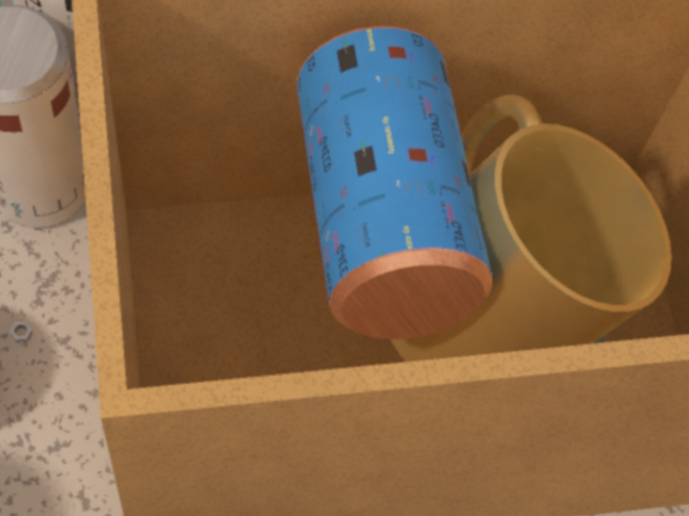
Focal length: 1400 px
spatial distance the point at (134,52) to the mug at (564,232) ... 21 centimeters
the point at (110,79) z-depth ... 63 centimeters
sensor-to-mug at (564,232) distance ... 65 centimeters
farther from viewpoint the point at (603,381) vs the point at (134,52) ... the point at (134,52)
the point at (546,148) distance from lens ... 62 centimeters
camera-to-point at (295,274) distance ... 74 centimeters
estimated depth of the point at (267,452) ... 53 centimeters
camera depth of the point at (190,381) ... 71 centimeters
